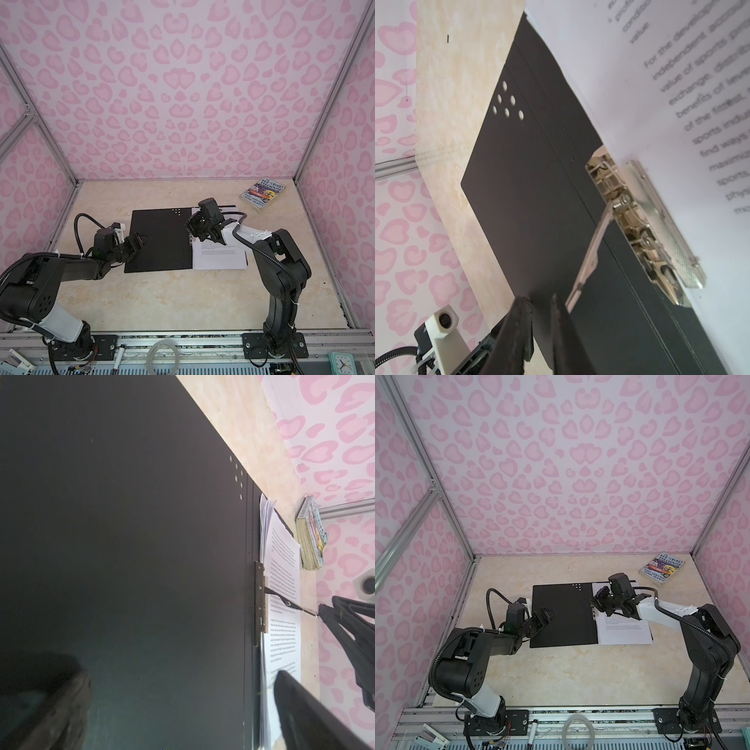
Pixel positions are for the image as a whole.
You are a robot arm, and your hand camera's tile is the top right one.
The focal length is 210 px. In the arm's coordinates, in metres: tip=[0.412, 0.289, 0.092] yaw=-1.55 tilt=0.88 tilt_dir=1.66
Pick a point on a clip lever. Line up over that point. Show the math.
Clip lever: at (591, 253)
Spot straight below the gripper: (624, 230)
Offset right in the picture ≈ -0.020 m
Offset up in the picture ≈ -0.034 m
Picture right, in the arm's axes = (cos(yaw), sin(yaw)) = (cos(-1.55), sin(-1.55)) = (0.021, -1.000)
Picture up, in the arm's axes = (-sin(yaw), cos(yaw)) = (1.000, 0.021)
Move = offset right * picture right + offset up * picture up = -0.020 * (0.021, -1.000) + (-0.034) * (1.000, 0.021) = (-0.034, 0.019) m
Target = tip + move = (0.412, 0.289) + (-0.034, 0.019) = (0.378, 0.308) m
Distance to move = sqrt((-0.034)^2 + 0.019^2) = 0.039 m
Lined up before the move (within 0.02 m)? 0.039 >= 0.02, so no
